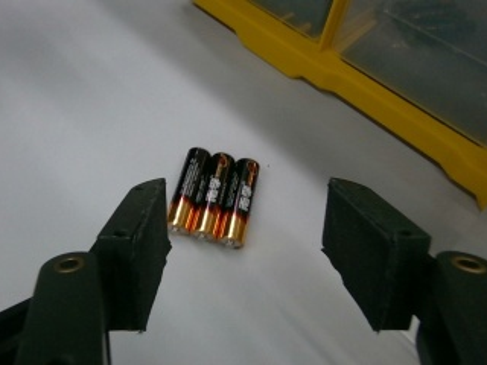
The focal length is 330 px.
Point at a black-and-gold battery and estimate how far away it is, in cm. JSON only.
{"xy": [206, 225], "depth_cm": 16.6}
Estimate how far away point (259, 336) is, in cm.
14.9
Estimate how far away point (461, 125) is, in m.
0.177
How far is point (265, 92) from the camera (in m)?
0.226
